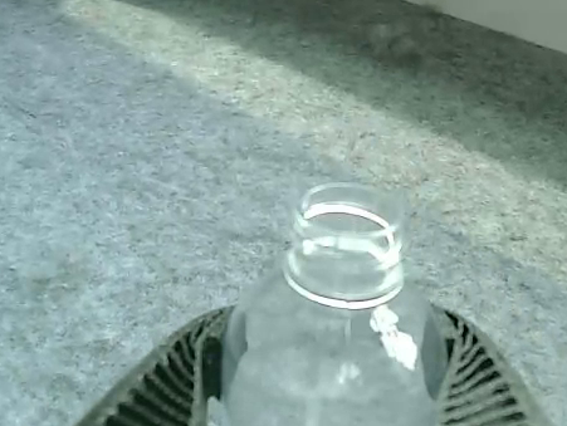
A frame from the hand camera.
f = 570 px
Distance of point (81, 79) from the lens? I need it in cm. 36.3 cm
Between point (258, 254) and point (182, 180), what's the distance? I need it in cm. 6.5 cm
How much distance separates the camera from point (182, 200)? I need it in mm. 282 mm
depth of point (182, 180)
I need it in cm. 29.4 cm
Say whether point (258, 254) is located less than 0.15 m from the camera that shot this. no
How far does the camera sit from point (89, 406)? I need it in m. 0.203 m
